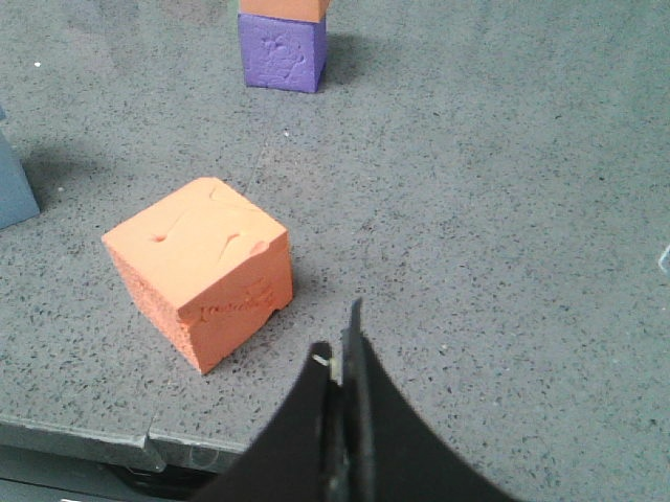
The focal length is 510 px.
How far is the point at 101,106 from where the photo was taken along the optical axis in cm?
40.9

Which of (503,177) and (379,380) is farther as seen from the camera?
(503,177)

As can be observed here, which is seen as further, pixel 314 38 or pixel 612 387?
pixel 314 38

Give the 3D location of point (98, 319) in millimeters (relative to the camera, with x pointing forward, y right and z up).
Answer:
(281, -126, -44)

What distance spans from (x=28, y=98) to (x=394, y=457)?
44.8 cm

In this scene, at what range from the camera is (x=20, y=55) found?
45.6 centimetres

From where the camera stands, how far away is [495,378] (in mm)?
260

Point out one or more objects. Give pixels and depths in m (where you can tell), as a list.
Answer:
- blue block (16, 183)
- orange cube (204, 267): 0.229 m

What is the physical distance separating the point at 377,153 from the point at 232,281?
18.1cm

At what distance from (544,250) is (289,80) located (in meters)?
0.236

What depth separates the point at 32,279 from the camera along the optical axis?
0.298m

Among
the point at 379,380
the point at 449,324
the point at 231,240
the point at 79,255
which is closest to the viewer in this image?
the point at 379,380

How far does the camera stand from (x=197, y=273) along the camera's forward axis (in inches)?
8.92

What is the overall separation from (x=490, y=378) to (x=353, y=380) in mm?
188

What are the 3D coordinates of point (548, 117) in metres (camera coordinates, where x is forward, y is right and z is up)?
(0.405, 0.169, 0.095)

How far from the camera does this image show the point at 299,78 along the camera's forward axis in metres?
0.415

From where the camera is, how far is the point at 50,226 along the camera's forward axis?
0.325 metres

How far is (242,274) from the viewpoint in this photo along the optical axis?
23.6 centimetres
